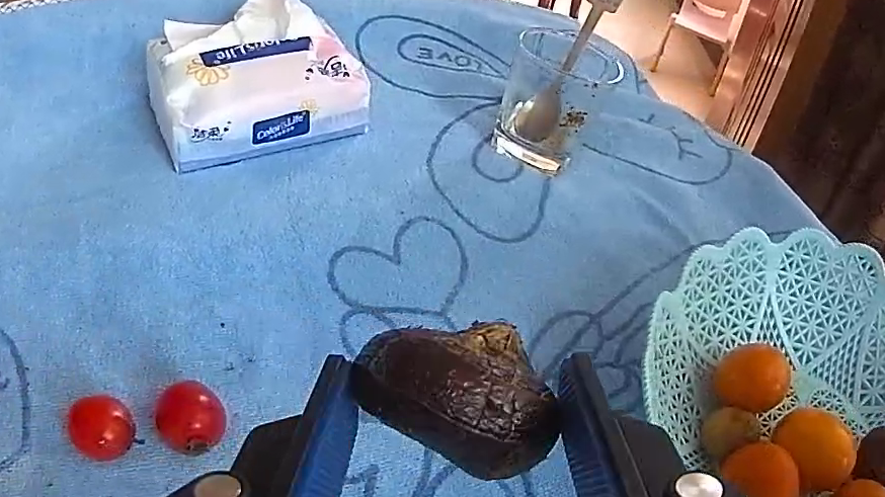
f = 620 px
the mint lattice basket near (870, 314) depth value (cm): 29
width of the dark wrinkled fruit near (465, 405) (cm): 3
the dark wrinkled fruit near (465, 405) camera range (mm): 102
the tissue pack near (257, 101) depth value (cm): 34
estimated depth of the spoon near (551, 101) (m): 0.38
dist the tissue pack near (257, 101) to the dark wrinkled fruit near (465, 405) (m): 0.28
